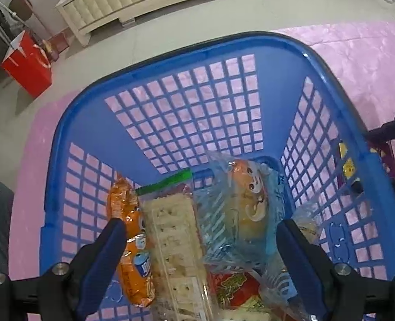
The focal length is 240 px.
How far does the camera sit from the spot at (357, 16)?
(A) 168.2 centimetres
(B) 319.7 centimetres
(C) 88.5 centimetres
(C) 88.5 centimetres
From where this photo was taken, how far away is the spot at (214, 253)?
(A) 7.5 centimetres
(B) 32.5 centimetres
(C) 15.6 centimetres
(C) 15.6 centimetres
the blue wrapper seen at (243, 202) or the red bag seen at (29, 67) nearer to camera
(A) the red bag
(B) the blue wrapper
(B) the blue wrapper
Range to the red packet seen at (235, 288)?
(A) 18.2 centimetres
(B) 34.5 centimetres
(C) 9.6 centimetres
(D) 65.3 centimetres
(A) 18.2 centimetres
